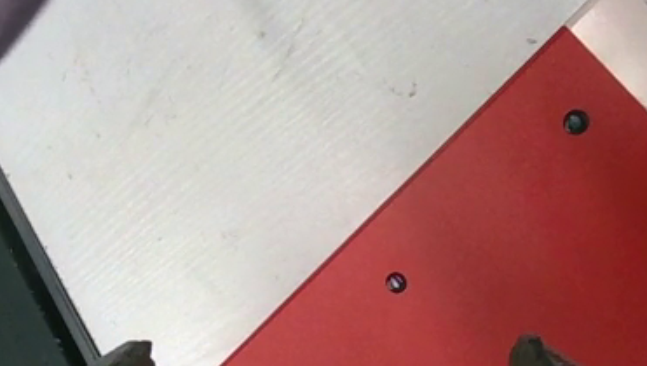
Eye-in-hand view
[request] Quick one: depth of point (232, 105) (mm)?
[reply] 334
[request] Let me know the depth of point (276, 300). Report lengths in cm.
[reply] 33.0
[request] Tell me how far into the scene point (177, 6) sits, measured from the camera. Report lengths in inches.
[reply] 13.6
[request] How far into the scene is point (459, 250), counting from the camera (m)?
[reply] 0.268
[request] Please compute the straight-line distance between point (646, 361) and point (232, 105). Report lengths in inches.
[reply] 7.7
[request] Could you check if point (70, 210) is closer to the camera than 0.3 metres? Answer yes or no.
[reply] no
